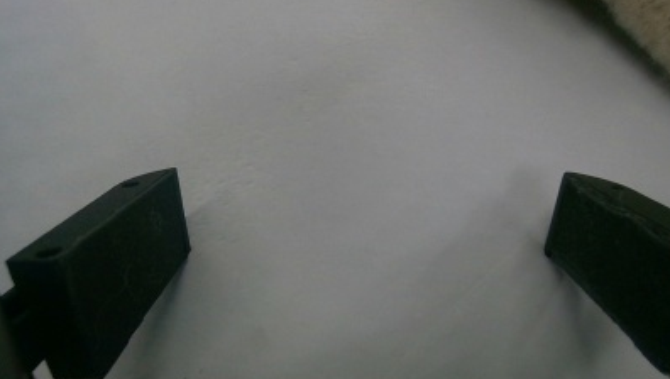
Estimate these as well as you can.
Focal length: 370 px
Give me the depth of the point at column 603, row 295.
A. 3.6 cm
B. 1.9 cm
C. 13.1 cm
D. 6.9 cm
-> D
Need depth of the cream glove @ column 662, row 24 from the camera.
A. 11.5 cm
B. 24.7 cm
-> A
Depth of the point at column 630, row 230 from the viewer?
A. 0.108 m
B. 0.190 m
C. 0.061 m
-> C
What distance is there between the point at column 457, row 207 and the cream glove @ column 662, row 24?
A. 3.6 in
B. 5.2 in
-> A
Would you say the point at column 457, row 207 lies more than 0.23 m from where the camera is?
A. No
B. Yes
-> A
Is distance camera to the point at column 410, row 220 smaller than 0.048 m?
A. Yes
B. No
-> B
